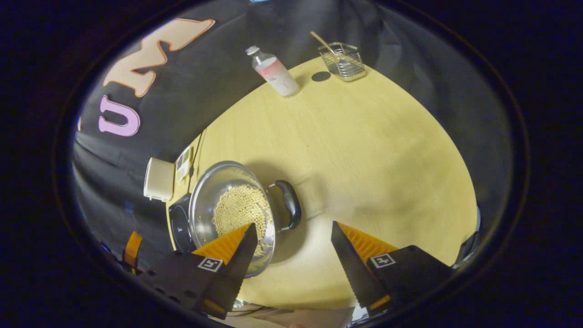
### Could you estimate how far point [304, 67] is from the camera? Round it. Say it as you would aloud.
Thirty-seven centimetres.

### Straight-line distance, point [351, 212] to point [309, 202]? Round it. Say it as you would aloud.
Eight centimetres.

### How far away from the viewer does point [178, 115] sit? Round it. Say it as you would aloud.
Forty centimetres.

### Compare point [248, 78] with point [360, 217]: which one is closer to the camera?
Point [360, 217].

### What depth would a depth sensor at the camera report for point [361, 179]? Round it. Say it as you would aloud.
Twenty-two centimetres.

